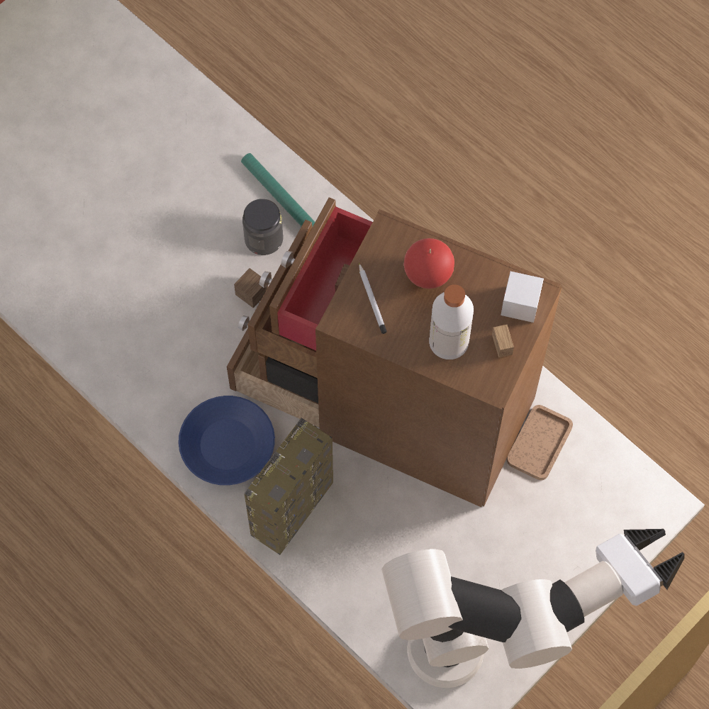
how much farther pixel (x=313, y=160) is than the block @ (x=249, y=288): 102cm
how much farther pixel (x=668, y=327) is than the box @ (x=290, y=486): 118cm
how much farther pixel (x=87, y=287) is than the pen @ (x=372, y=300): 50cm
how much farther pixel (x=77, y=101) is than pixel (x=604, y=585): 74cm
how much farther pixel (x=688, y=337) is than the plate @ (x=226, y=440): 92cm
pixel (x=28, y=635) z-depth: 371cm
